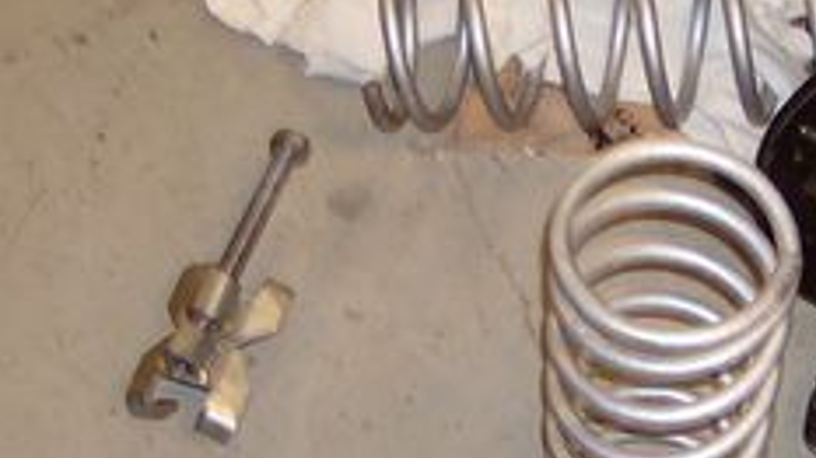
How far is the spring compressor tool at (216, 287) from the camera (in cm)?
167.9
